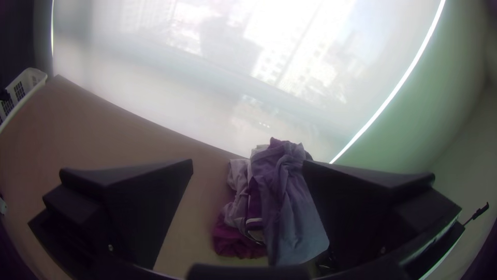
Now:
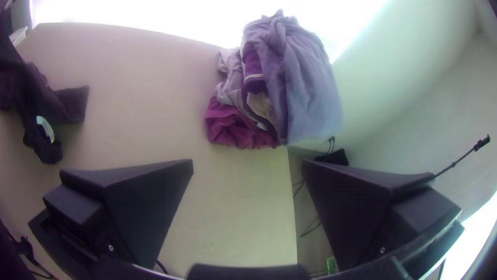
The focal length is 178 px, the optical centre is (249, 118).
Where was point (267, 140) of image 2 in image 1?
[262, 253]
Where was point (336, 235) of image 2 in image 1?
on the gripper
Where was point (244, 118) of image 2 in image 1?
[245, 239]
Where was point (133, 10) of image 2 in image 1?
[149, 96]
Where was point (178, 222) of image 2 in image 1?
out of view
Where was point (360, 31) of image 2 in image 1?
[368, 126]
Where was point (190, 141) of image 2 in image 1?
[200, 251]
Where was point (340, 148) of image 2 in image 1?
hidden
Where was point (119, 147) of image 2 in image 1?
hidden
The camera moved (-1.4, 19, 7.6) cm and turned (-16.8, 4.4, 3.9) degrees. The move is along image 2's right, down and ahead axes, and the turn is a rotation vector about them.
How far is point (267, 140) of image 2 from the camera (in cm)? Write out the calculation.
In image 1: (262, 253)
Lens distortion: too large to triangulate
Depth by eye: about 40.3 cm
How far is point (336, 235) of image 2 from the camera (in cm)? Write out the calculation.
In image 1: it moves with the camera, so can't triangulate
Depth by eye: about 6.3 cm
